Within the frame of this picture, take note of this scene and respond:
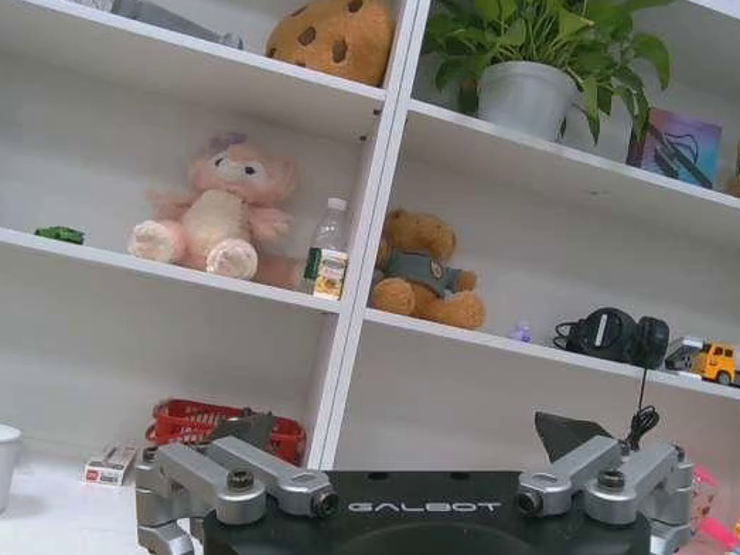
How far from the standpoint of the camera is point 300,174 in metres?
1.095

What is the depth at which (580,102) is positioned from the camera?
113.4 centimetres

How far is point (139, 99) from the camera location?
1042 mm

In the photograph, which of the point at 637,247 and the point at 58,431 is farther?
the point at 637,247

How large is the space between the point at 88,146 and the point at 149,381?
1.461ft

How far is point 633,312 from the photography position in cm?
122.0

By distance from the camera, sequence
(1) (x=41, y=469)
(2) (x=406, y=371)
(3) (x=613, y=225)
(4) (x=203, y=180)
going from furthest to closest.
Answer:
(3) (x=613, y=225)
(2) (x=406, y=371)
(4) (x=203, y=180)
(1) (x=41, y=469)

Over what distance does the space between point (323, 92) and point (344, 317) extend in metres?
0.363

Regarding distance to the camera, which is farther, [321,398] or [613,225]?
[613,225]

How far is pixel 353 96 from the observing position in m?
0.893

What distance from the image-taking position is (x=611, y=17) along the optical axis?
33.95 inches

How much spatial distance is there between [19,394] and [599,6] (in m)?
1.175

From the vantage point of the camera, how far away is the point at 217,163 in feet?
3.176

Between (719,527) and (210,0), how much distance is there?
1.505 m

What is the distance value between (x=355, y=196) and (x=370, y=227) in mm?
163

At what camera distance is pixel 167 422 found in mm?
851

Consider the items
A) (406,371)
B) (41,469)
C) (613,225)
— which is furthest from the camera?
(613,225)

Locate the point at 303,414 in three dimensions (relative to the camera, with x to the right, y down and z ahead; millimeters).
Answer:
(-126, 260, 1046)

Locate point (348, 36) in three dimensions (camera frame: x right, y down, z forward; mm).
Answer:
(-35, -411, 953)

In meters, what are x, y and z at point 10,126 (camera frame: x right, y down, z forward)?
(-0.645, -0.270, 1.003)

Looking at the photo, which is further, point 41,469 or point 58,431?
point 58,431

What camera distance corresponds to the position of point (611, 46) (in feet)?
3.532

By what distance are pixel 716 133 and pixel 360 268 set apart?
796 millimetres
